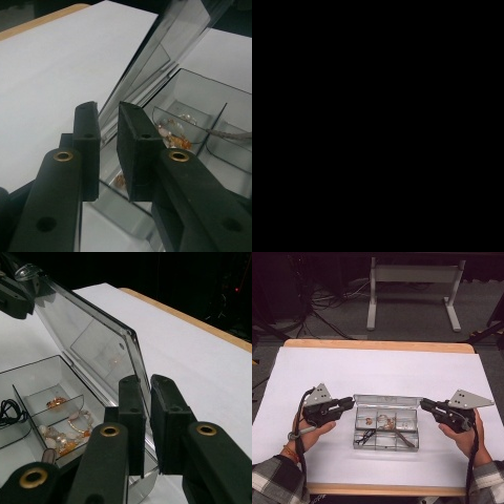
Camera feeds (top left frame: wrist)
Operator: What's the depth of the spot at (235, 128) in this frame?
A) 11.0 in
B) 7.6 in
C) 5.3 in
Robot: A
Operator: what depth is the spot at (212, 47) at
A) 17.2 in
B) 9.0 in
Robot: A
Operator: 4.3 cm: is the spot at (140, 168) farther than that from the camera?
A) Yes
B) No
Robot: A
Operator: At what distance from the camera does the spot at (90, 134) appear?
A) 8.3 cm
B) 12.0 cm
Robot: A
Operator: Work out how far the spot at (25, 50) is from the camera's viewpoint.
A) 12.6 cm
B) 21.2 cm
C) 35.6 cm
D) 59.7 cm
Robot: C
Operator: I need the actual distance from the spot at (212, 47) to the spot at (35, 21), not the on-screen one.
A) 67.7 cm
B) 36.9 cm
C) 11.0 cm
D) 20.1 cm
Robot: B
